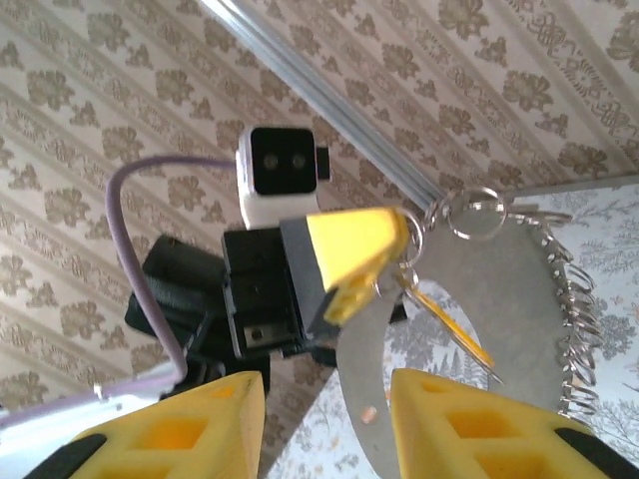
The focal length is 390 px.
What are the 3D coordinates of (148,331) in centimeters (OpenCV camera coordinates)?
(-11.9, 6.4, 26.6)

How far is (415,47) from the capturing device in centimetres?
56.7

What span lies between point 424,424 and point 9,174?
779mm

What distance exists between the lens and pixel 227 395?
77 millimetres

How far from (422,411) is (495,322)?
0.330 feet

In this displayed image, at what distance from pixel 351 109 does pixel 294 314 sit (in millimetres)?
673

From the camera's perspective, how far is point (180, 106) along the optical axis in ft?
2.352

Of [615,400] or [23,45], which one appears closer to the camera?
[615,400]

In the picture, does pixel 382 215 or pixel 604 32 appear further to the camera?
pixel 604 32

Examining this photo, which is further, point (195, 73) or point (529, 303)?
point (195, 73)

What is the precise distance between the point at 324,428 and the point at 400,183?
52.3cm

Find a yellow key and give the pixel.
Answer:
(450, 325)

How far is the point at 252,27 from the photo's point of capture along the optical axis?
0.735 meters

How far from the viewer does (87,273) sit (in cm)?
66.7

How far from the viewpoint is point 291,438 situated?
731mm

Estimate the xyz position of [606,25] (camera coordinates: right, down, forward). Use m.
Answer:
(0.289, -0.218, 0.393)

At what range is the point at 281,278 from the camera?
21.3cm

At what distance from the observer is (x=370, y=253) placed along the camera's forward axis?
0.158 metres
